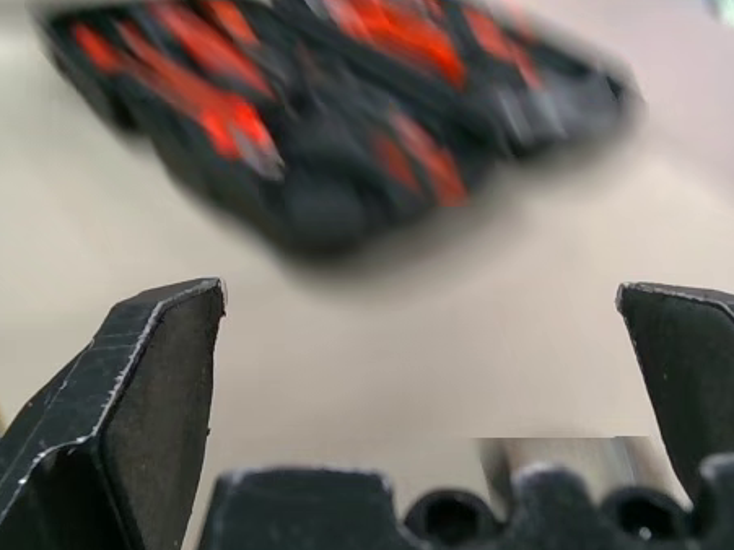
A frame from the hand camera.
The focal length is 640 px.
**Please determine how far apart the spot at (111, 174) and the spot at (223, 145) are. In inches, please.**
About 2.0in, straight-line.

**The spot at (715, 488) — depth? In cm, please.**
The depth is 4.8cm.

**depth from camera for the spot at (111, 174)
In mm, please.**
The depth is 287mm.

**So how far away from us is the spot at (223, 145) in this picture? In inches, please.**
Looks like 11.3in.

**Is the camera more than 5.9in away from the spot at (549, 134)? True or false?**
True.

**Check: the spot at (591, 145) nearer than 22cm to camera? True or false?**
False.

